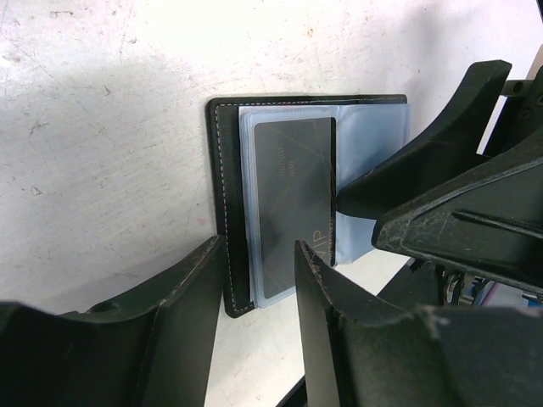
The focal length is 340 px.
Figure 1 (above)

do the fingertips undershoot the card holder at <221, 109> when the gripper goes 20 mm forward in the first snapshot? yes
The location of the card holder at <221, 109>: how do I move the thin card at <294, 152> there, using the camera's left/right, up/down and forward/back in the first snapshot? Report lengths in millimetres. left: 33 mm, up: 14 mm, back: 24 mm
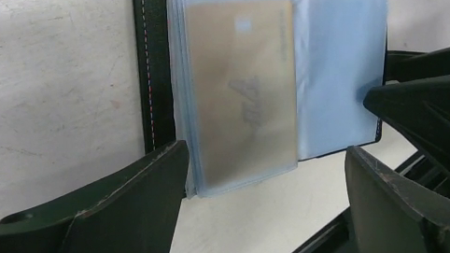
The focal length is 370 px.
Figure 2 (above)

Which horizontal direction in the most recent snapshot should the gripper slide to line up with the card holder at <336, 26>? right
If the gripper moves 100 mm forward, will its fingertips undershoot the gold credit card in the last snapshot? no
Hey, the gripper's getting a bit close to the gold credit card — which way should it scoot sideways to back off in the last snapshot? right
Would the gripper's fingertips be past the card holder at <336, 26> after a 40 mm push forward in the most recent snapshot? no
